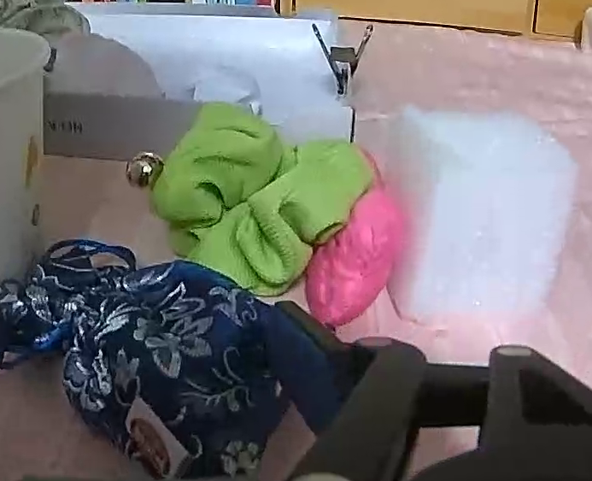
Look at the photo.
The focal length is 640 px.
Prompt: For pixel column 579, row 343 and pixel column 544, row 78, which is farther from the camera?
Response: pixel column 544, row 78

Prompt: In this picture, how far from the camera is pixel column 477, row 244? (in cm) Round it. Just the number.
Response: 20

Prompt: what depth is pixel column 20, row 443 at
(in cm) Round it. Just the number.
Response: 15

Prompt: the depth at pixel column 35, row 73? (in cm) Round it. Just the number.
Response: 15

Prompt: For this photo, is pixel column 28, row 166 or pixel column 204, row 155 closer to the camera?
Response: pixel column 28, row 166

